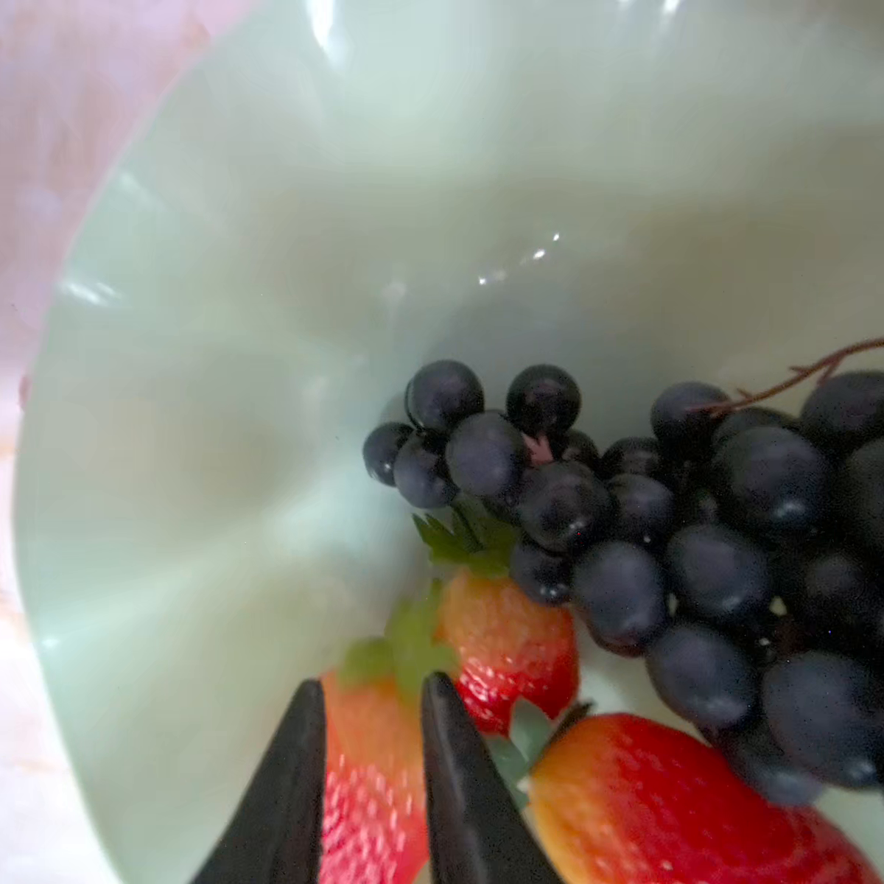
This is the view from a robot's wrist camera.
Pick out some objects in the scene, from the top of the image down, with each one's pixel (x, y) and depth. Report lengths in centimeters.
1. red strawberry: [510, 647], 12.0 cm
2. red strawberry: [622, 798], 9.9 cm
3. red strawberry: [375, 832], 9.8 cm

